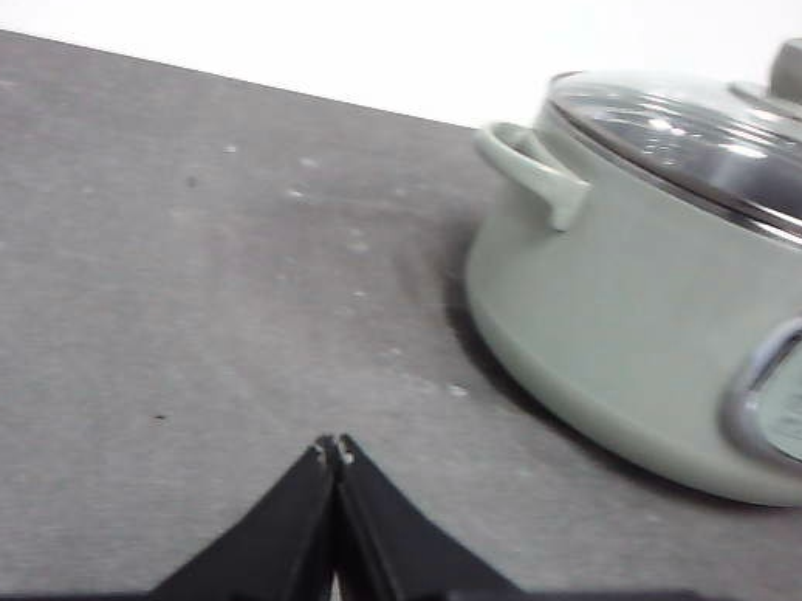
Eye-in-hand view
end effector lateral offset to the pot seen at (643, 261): Right 13.2 cm.
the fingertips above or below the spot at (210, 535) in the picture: Above.
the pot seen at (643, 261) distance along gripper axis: 17.5 cm.
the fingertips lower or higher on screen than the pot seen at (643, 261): Lower.
